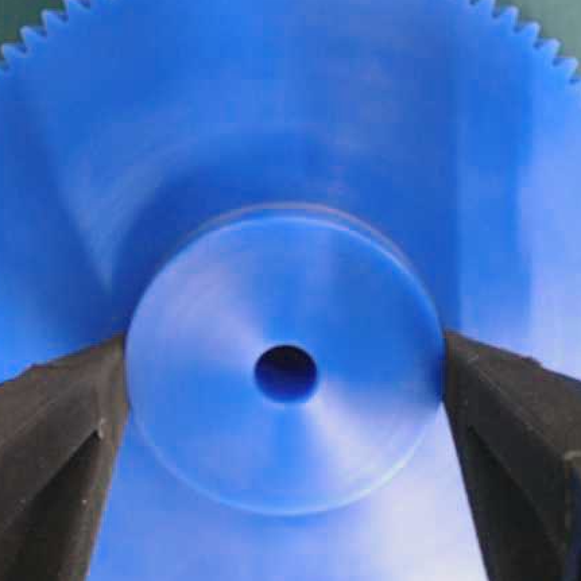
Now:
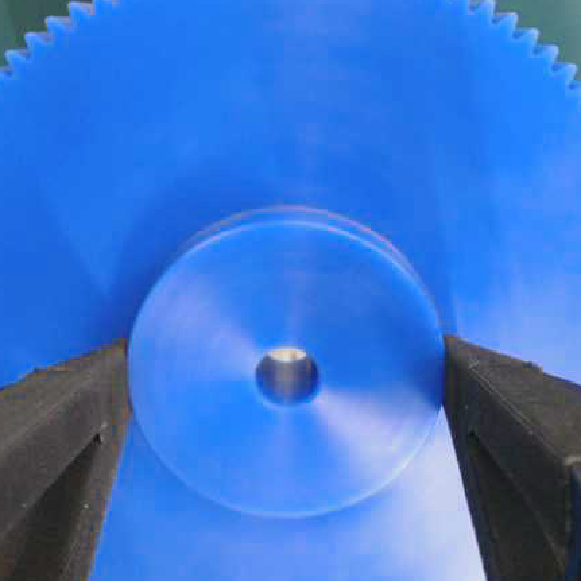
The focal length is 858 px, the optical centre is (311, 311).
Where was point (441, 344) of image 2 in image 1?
moved
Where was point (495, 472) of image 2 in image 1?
on the gripper
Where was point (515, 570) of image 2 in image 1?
on the gripper
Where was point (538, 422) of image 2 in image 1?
on the gripper
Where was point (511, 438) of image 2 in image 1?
on the gripper
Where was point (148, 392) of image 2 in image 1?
moved
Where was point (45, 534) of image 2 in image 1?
on the gripper
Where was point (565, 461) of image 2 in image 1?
on the gripper
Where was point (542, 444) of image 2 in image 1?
on the gripper
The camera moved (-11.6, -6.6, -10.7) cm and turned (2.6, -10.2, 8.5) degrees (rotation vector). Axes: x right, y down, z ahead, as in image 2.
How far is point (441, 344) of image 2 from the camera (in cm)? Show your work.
Same point in image 1: it moved, so can't triangulate
Depth ~ 15.5 cm
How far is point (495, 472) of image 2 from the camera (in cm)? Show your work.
Same point in image 1: it moves with the camera, so can't triangulate
Depth ~ 13.7 cm
